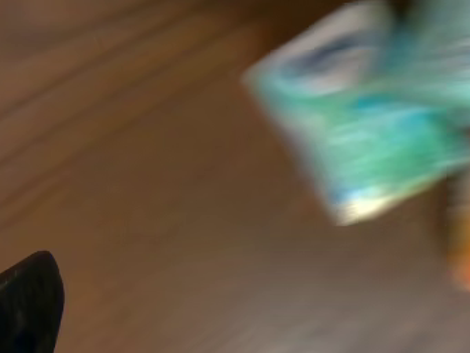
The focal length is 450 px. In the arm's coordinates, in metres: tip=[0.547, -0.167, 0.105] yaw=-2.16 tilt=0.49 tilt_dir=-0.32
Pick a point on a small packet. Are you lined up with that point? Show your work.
Small packet: at (375, 144)
Going straight down, the gripper lands at: (301, 206)
Error right in the picture ≈ 0.030 m
Error up in the picture ≈ 0.029 m
Picture right, in the arm's axes = (cos(yaw), sin(yaw)) = (cos(-2.16), sin(-2.16)) = (-0.556, -0.831)
Picture up, in the arm's axes = (-sin(yaw), cos(yaw)) = (0.831, -0.556)
Move = error right × picture right + error up × picture up = 0.030 × (-0.556, -0.831) + 0.029 × (0.831, -0.556) = (0.007, -0.041) m
Goal = tip + move = (0.547, -0.167) + (0.007, -0.041) = (0.554, -0.208) m
Length of the move = √(0.007² + (-0.041)²) = 0.042 m
Lined up (within 0.02 m)? 0.042 ≥ 0.02, so no
